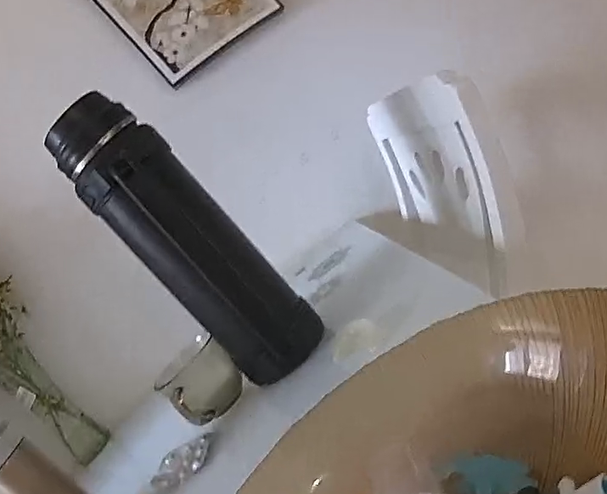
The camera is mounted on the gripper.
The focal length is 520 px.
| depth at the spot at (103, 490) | 0.727 meters |
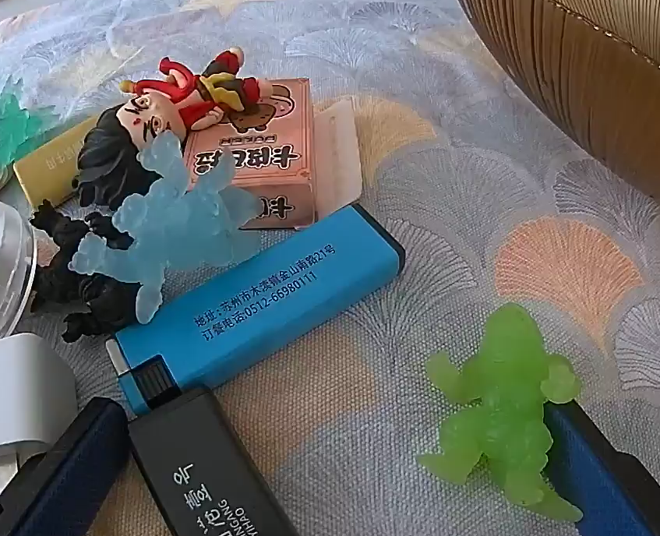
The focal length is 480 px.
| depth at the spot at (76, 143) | 0.155 meters |
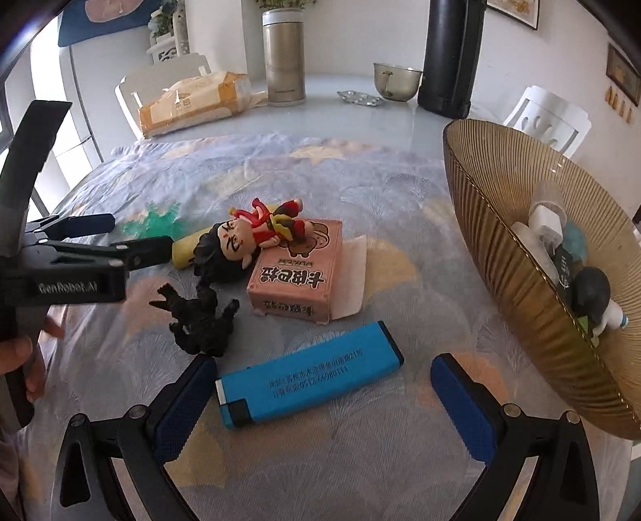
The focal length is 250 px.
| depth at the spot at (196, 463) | 0.076 meters |
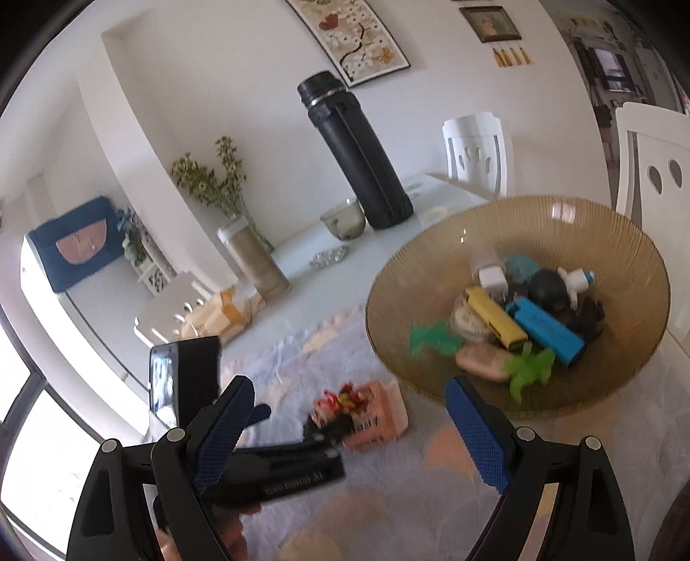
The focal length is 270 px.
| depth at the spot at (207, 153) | 0.810 meters |
